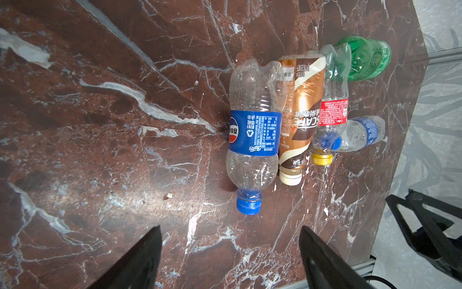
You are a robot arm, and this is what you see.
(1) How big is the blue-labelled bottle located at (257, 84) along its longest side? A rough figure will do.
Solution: 15 cm
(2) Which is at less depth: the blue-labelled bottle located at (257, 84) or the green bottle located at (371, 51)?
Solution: The blue-labelled bottle
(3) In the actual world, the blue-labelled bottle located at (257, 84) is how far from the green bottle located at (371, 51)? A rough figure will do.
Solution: 22 cm
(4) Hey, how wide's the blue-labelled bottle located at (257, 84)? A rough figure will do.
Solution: 5 cm
